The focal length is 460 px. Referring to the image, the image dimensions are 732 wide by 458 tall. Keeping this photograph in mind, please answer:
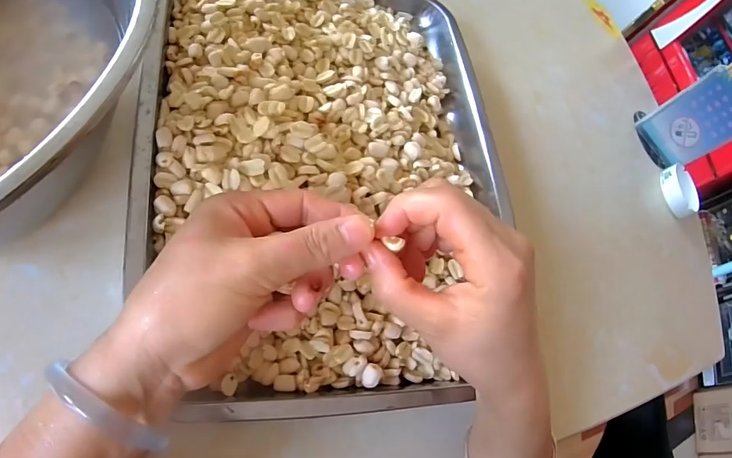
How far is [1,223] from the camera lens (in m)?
0.227

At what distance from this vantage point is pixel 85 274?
255mm

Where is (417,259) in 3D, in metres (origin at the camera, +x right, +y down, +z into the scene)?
(0.028, 0.016, 0.246)

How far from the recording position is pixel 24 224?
236mm

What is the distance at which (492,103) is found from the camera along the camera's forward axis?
0.478 meters

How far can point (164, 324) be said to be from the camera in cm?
17.0

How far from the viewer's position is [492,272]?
0.655 feet

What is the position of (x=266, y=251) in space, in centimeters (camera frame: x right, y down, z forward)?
(-4.1, 0.9, 18.9)

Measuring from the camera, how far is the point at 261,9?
1.122 ft

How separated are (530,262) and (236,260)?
138 millimetres

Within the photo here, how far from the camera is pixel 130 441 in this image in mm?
173

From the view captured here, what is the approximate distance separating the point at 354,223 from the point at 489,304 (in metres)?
0.072

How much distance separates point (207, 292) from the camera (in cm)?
17.5

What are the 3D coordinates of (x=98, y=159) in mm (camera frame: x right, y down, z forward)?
(-173, -50, 264)

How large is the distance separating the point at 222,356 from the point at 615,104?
26.43 inches

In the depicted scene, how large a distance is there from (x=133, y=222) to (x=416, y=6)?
359 millimetres
